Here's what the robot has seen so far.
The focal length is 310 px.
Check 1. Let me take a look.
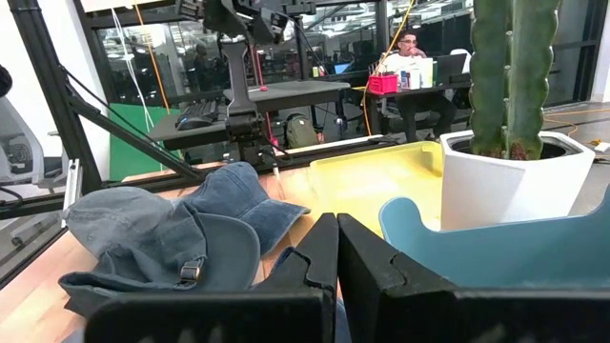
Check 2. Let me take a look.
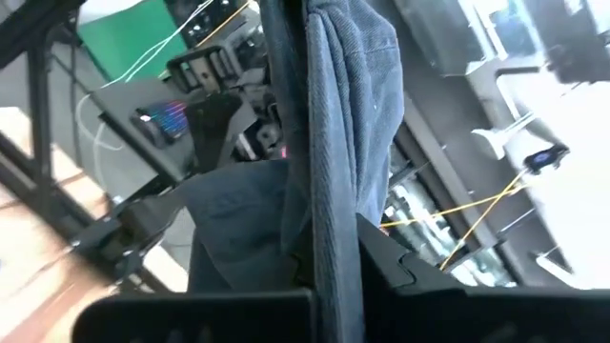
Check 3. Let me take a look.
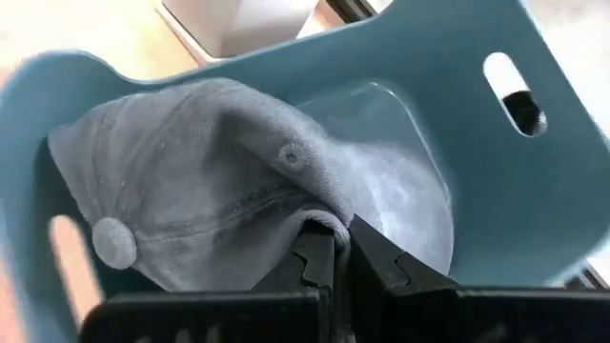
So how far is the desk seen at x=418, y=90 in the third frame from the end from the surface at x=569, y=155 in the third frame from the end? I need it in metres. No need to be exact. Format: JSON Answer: {"estimate_m": 2.5}
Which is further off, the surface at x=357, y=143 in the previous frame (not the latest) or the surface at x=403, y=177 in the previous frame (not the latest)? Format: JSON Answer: {"estimate": "surface at x=403, y=177 in the previous frame (not the latest)"}
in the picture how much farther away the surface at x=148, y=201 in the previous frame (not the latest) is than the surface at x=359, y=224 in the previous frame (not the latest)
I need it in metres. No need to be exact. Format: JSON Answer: {"estimate_m": 0.5}
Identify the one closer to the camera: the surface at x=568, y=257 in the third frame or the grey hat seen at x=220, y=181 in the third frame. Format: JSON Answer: {"estimate": "grey hat seen at x=220, y=181 in the third frame"}
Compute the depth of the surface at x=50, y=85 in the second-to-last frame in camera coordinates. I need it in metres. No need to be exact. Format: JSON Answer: {"estimate_m": 0.6}
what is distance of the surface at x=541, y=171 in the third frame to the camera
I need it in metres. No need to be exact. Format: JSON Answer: {"estimate_m": 0.2}
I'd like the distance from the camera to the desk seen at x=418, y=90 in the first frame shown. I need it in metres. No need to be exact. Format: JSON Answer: {"estimate_m": 2.6}
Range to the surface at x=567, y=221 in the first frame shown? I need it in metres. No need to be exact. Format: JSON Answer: {"estimate_m": 0.3}
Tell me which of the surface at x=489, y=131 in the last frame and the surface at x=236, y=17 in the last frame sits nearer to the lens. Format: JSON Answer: {"estimate": "surface at x=236, y=17 in the last frame"}
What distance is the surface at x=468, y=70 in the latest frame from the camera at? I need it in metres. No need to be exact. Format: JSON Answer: {"estimate_m": 0.2}
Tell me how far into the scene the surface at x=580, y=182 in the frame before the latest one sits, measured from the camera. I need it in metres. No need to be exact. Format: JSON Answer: {"estimate_m": 2.8}
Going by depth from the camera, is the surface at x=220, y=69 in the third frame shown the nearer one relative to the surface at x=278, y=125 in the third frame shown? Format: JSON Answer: {"estimate": false}
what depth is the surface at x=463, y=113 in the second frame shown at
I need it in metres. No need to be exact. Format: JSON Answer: {"estimate_m": 3.7}
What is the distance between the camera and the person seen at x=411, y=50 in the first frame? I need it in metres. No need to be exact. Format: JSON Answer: {"estimate_m": 2.8}
